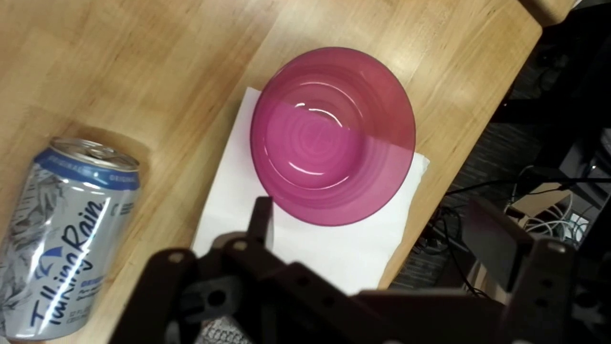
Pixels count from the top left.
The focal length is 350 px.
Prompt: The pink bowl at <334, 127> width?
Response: About 12.6 cm across.

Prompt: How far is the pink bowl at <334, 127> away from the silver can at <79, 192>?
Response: They're about 17.4 cm apart.

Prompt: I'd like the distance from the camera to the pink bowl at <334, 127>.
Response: Somewhere near 27.2 cm.

